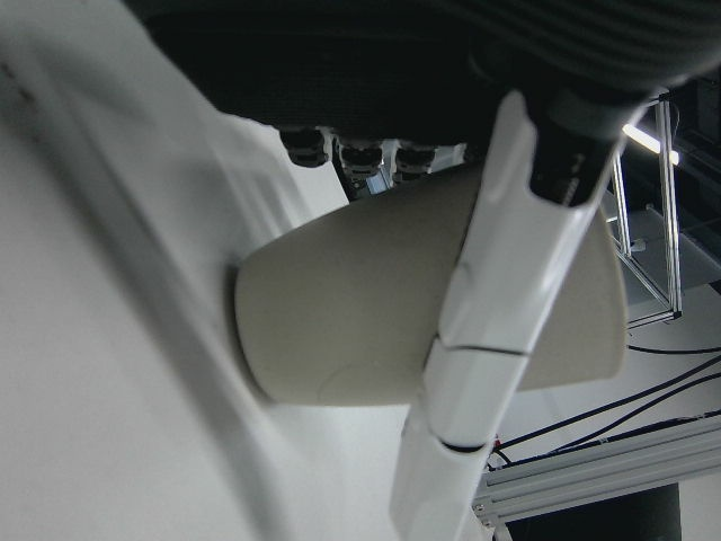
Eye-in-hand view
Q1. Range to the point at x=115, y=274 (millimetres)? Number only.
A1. 115

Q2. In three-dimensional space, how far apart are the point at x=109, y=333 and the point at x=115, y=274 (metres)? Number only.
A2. 0.014

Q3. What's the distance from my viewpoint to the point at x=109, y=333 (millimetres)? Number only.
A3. 107

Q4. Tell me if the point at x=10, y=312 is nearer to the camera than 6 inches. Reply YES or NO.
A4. YES

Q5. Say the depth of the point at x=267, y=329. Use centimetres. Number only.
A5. 14.2

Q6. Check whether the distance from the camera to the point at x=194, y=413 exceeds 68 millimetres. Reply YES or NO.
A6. YES

